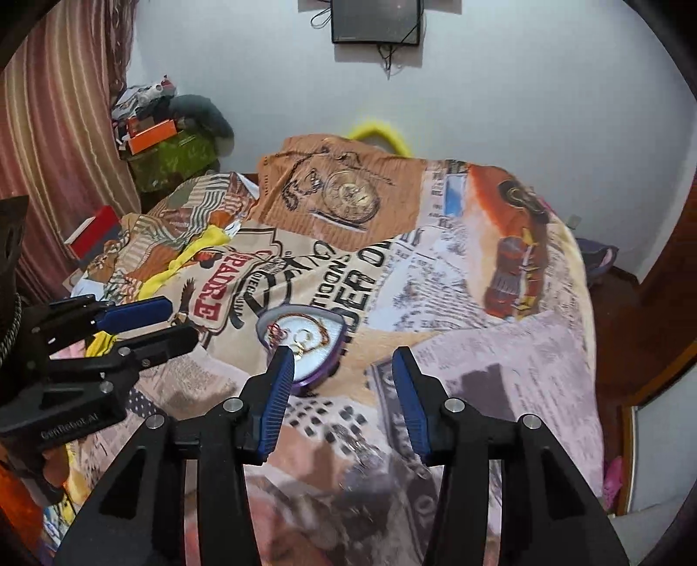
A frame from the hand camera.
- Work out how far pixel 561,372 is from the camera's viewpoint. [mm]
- About 229mm
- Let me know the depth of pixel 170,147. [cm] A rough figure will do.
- About 111cm
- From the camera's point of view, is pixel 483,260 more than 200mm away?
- Yes
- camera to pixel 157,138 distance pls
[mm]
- About 1007mm
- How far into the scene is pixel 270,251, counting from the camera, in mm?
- About 516mm
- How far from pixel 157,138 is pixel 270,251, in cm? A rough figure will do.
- About 120cm
